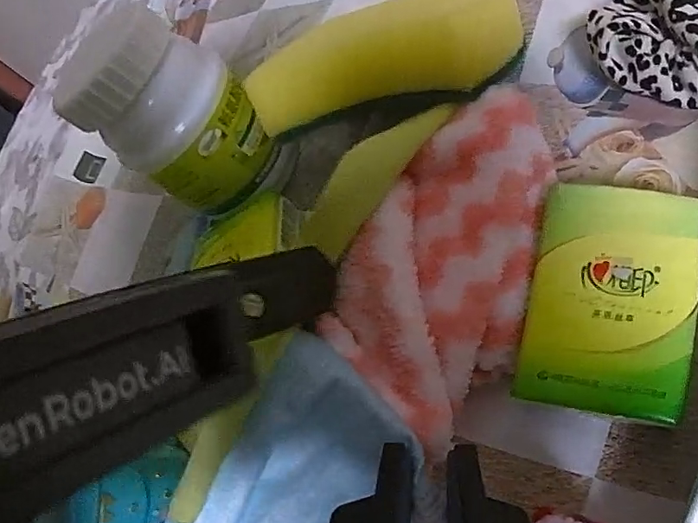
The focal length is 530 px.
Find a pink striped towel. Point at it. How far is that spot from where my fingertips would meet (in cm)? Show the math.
Where the fingertips would meet: pixel (426, 464), depth ≈ 12.9 cm
Pink striped towel: pixel (438, 269), depth ≈ 14.2 cm
Ahead = object depth − fingertip depth = 14.2 − 12.9 = 1.3 cm
Right of the fingertips ≈ 0.3 cm
Down from the fingertips ≈ -5.0 cm
Straight-line distance = √(ahead² + right² + down²) = √(1.3² + 0.3² + (-5.0)²) = 5.2 cm
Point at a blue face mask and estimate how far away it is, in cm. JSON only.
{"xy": [308, 449], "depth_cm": 12.4}
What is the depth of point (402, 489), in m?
0.10
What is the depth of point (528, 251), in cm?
14.5
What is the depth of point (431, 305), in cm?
14.1
